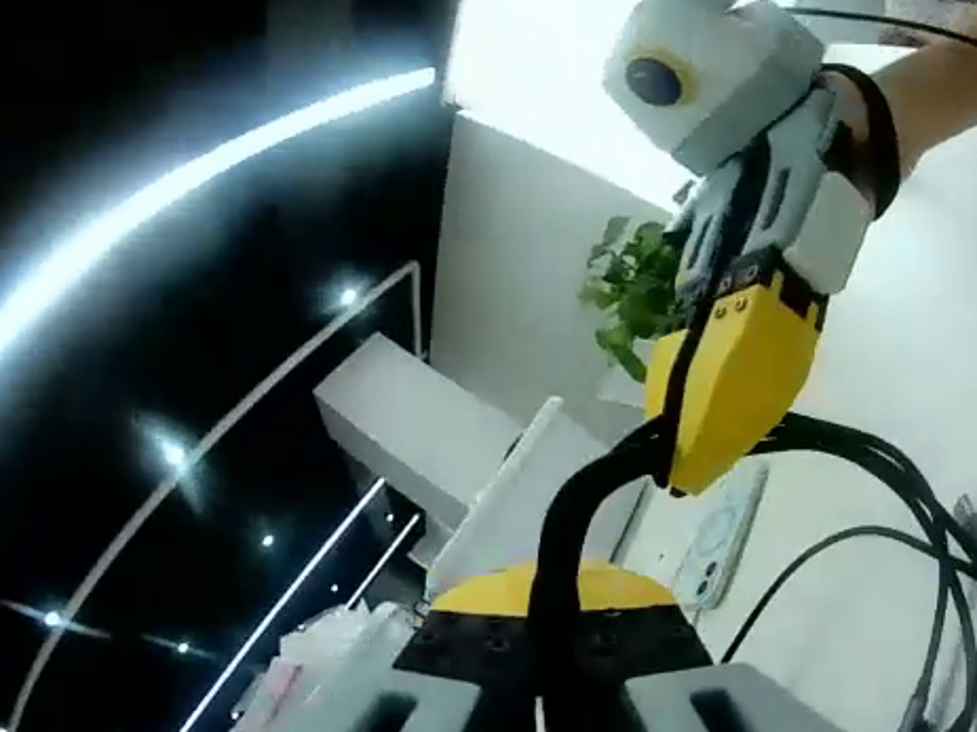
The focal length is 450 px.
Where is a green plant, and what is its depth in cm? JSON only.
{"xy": [631, 264], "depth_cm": 92.0}
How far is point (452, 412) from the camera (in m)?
3.092
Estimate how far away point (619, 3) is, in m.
1.847
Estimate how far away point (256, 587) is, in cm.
341.0
